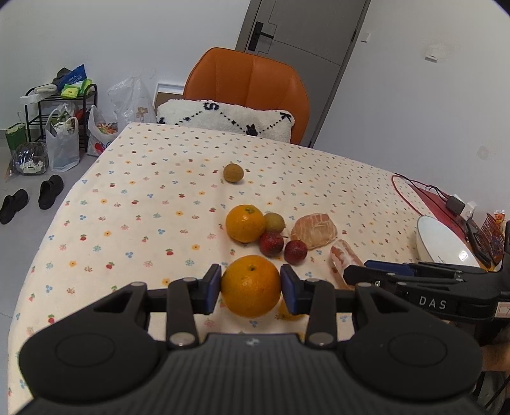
Q: Tell me if the lone longan at (233, 172) is wider than 5.8 cm.
a. No b. Yes
A: a
Q: Okay, the lone longan at (233, 172) versus the charger at (454, 204): which one's closer to the camera?
a. the charger b. the lone longan
A: b
Q: the flowered tablecloth at (143, 192) or the white cushion at (223, 119) nearer to camera
a. the white cushion b. the flowered tablecloth
A: b
Q: Compare the depth of the brown longan at (274, 222) and the orange chair at (249, 76). Which is farther?
a. the orange chair b. the brown longan
A: a
